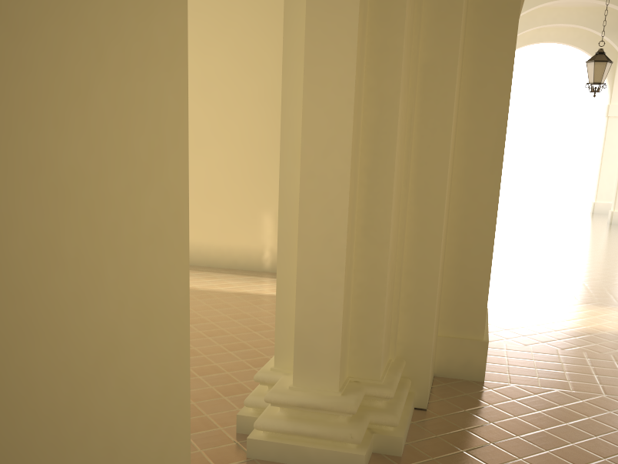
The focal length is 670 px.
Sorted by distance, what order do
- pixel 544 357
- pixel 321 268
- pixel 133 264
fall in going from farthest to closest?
pixel 544 357 → pixel 321 268 → pixel 133 264

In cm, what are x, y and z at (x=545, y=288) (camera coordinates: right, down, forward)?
(403, 96, 1143)

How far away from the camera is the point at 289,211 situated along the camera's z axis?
512cm

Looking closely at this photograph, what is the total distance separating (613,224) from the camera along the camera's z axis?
2236 centimetres

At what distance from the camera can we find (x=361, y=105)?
4.84m

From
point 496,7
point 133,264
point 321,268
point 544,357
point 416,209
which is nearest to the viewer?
point 133,264

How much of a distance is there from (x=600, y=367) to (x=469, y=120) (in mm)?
3127

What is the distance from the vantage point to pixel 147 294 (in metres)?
0.55

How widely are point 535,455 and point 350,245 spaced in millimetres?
2176

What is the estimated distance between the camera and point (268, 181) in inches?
460

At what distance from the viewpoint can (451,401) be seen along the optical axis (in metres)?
6.06

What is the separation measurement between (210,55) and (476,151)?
6.49 metres

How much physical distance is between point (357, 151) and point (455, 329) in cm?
264

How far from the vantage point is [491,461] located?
4870 millimetres

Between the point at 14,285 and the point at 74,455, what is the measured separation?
14cm

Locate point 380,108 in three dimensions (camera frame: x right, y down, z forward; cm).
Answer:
(50, -86, 487)

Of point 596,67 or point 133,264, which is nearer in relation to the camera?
point 133,264

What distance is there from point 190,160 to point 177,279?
11.6 m

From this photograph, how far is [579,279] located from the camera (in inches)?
485

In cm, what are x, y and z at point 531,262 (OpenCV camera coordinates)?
(462, 64, 1400)

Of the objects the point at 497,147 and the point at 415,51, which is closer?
the point at 415,51

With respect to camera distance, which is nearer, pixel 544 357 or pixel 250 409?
pixel 250 409

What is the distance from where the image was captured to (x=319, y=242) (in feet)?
15.5
